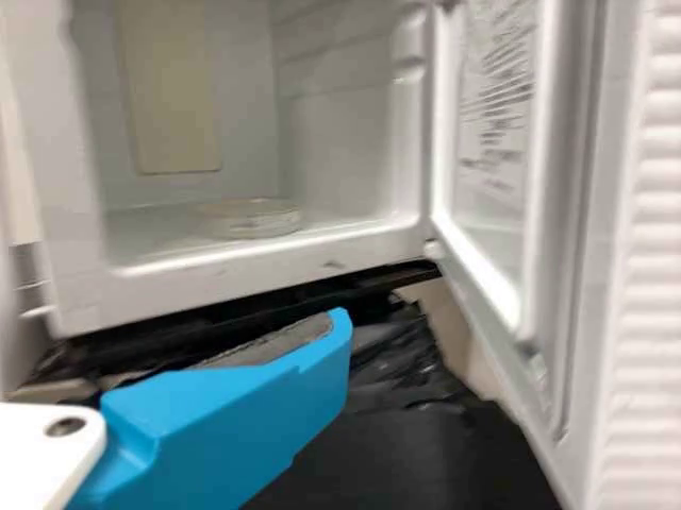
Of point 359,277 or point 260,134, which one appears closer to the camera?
point 359,277

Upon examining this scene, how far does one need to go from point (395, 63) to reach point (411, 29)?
30 mm

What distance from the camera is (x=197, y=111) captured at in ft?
1.724

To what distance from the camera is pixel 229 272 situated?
0.310m

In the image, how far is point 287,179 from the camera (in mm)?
564

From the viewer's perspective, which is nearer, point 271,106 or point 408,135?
point 408,135

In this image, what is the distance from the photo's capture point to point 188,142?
20.87 inches

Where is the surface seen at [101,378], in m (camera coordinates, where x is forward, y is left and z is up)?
(0.316, 0.156, -0.082)

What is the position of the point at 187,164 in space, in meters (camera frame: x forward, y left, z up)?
(0.535, 0.169, 0.100)

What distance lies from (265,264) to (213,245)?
0.130 ft

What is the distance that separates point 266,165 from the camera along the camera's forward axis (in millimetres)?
576

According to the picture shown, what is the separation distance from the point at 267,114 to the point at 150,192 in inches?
6.31

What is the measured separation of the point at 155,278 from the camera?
284 mm

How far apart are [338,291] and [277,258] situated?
72mm

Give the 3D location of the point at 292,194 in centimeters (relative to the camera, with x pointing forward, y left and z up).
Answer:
(56.0, 5.6, 6.9)

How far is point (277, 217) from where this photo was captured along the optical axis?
0.369 m

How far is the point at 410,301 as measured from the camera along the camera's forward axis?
42.5 centimetres

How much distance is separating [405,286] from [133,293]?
0.221m

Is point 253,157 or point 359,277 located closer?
point 359,277

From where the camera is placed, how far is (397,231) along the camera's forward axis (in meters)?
0.409

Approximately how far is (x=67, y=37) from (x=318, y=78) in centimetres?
27.9
